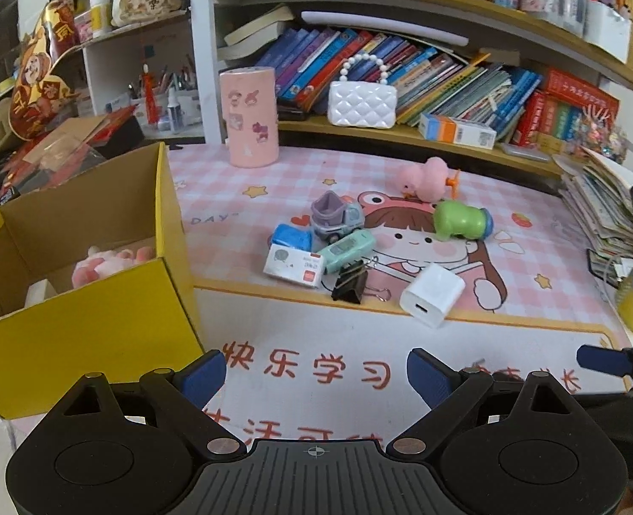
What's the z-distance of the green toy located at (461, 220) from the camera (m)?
Looks like 0.35 m.
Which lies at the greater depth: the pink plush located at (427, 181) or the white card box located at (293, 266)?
I'd go with the pink plush.
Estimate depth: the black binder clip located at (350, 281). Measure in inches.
It's 12 in away.
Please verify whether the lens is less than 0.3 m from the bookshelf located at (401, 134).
No
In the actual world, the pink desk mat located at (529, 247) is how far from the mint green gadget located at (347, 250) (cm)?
Approximately 27 cm.
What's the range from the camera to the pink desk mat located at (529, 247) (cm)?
It's roughly 37 cm from the lens.
